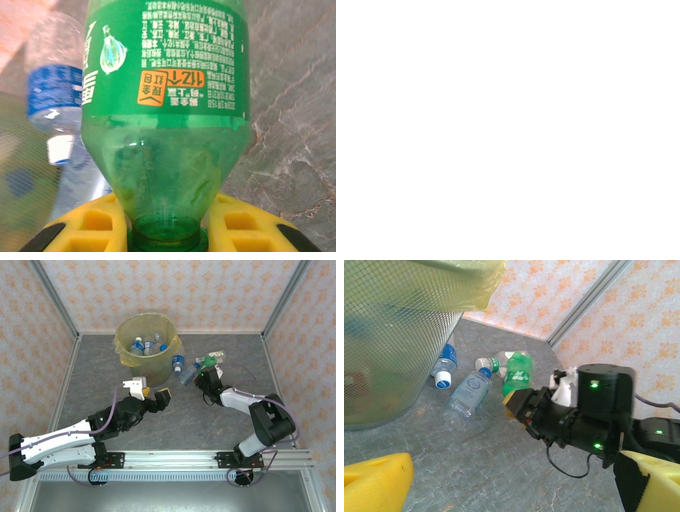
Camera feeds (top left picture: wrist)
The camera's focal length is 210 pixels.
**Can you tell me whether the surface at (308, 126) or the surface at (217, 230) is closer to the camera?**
surface at (217, 230)

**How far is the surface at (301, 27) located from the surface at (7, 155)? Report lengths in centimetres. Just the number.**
25.3

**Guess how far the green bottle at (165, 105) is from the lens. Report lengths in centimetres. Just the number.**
6.0

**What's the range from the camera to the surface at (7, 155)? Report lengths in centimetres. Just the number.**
18.1

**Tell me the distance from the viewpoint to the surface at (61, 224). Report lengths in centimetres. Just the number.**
6.3

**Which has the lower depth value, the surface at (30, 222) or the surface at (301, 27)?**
surface at (301, 27)

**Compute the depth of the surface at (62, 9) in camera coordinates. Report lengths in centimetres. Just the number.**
32.6

